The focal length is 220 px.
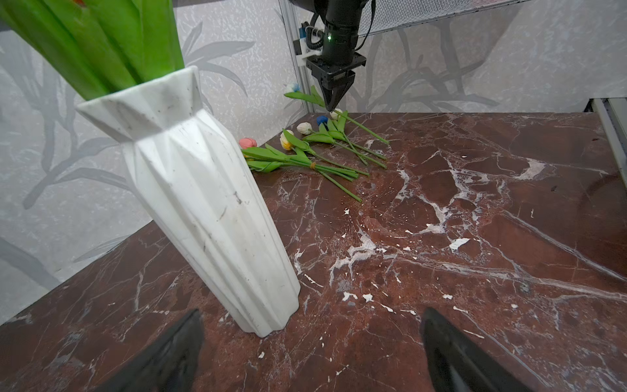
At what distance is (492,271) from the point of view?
0.242 meters

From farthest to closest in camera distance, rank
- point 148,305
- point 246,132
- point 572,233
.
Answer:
point 246,132
point 148,305
point 572,233

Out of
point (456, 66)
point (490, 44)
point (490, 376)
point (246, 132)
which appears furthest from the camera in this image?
point (246, 132)

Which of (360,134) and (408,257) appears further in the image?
(360,134)

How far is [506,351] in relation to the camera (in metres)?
0.189

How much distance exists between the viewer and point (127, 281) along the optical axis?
1.197 ft

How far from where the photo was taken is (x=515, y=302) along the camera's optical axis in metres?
0.214

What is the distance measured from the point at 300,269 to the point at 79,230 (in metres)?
0.473

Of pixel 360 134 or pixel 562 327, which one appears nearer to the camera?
pixel 562 327

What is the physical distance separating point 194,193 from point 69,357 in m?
0.333

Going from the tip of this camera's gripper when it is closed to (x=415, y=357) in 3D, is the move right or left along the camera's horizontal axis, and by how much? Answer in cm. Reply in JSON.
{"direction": "right", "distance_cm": 9.5}

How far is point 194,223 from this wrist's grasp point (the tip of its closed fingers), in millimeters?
110

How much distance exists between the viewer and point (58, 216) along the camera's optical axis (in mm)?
414

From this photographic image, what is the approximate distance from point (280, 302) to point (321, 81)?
361mm

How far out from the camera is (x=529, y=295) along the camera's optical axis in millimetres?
217

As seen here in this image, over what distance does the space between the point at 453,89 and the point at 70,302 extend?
903mm

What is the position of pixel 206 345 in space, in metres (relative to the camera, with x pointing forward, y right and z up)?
(0.254, -0.122, -0.162)

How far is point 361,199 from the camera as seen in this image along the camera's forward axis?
38.4 centimetres

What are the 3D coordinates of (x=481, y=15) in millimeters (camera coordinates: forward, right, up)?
(480, 369, 367)

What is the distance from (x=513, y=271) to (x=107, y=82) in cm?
37.1

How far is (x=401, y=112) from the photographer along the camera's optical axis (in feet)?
2.087

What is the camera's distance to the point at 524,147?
388 mm

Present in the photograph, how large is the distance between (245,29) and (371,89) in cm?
40.9

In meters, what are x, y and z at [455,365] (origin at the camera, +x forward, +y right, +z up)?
(0.072, 0.047, -0.052)

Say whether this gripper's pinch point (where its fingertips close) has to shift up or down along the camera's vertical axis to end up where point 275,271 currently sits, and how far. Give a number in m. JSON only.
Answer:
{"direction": "down", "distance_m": 0.020}

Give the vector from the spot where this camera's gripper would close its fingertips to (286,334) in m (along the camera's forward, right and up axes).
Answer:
(0.149, -0.028, -0.093)

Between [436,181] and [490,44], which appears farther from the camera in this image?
[490,44]
